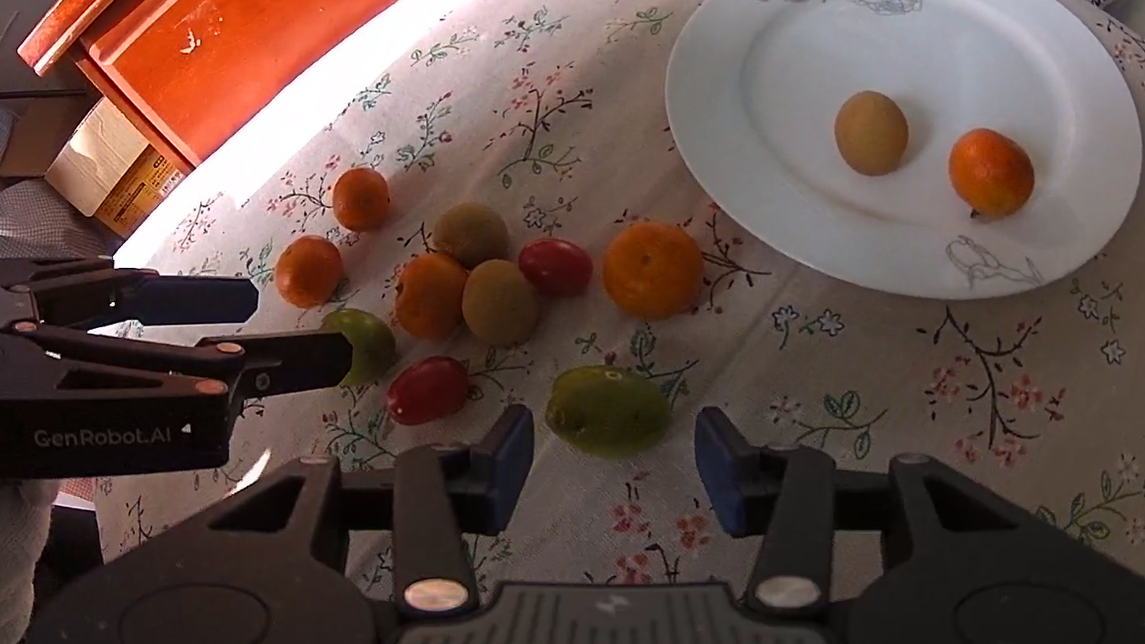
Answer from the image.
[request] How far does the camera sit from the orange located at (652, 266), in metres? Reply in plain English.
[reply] Looking through the camera, the orange located at (652, 266) is about 0.189 metres away.
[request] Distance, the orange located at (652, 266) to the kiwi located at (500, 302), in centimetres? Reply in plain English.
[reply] distance from the orange located at (652, 266) to the kiwi located at (500, 302) is roughly 5.4 centimetres
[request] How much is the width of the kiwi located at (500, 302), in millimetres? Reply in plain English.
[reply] The breadth of the kiwi located at (500, 302) is about 27 millimetres.
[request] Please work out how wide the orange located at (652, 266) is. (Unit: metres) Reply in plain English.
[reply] The orange located at (652, 266) is roughly 0.034 metres across.
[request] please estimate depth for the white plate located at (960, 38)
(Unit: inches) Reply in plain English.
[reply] In this image, the depth of the white plate located at (960, 38) is roughly 8.7 inches.
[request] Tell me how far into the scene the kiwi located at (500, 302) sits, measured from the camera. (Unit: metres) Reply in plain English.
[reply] The kiwi located at (500, 302) is at a depth of 0.202 metres.
